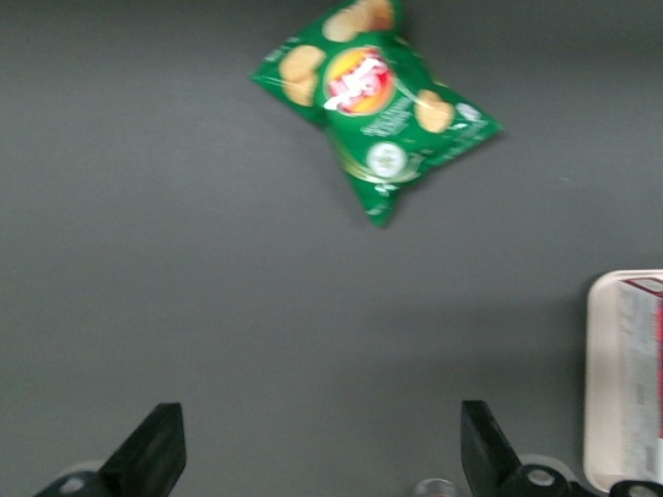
<question>From this vantage point, how far off is point <230, 183>? Report lengths in millimeters. A rough figure will do.</question>
<answer>I'd say 548 mm.</answer>
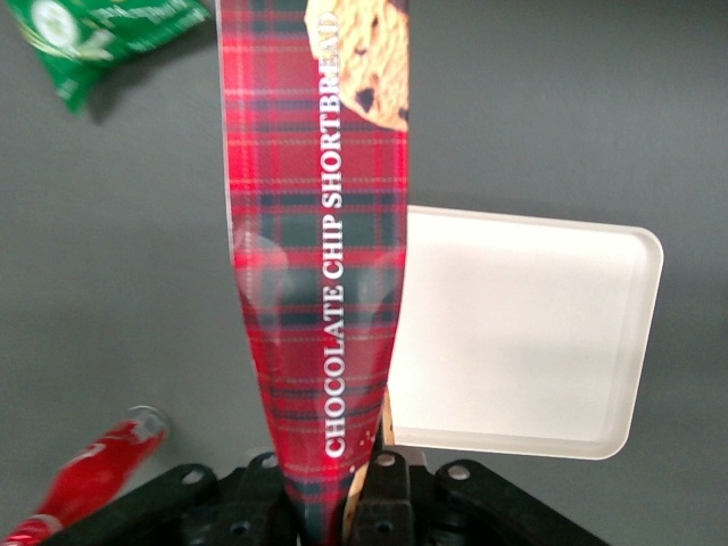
<question>From this vantage point, how far off is point <446, 302>? Report lengths in millimeters. A rough figure will do.</question>
<answer>I'd say 485 mm.</answer>
